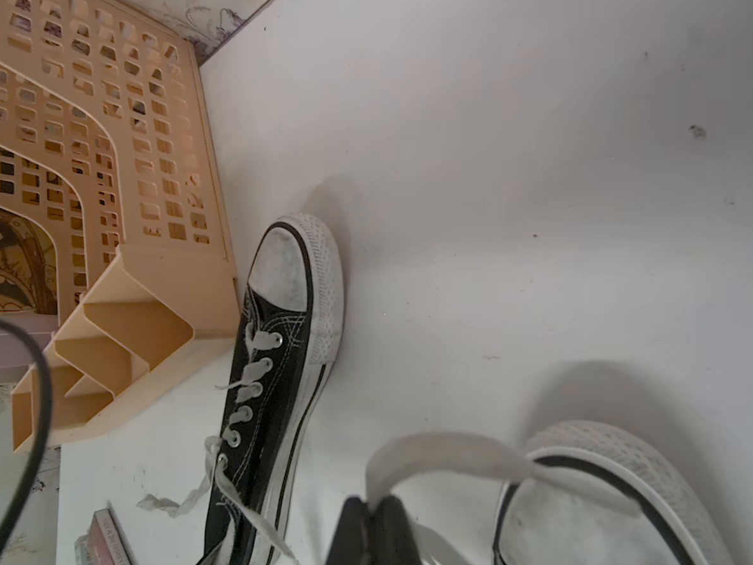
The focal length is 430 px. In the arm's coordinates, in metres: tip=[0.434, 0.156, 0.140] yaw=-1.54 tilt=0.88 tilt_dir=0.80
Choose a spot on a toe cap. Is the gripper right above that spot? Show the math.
Toe cap: at (582, 544)
Where the gripper would land: (529, 436)
Gap right in the image: about 0.020 m
Gap up in the image: about -0.031 m
Image right, in the arm's axes = (cos(yaw), sin(yaw)) = (cos(-1.54), sin(-1.54)) = (0.031, -1.000)
Image up, in the arm's axes = (-sin(yaw), cos(yaw)) = (1.000, 0.031)
Move = gap right * image right + gap up * image up = 0.020 * (0.031, -1.000) + (-0.031) * (1.000, 0.031) = (-0.030, -0.021) m
Target = tip + move = (0.434, 0.156) + (-0.030, -0.021) = (0.404, 0.135) m
Length of the move = sqrt((-0.030)^2 + (-0.021)^2) = 0.037 m
Lined up (within 0.02 m)? 0.037 >= 0.02, so no
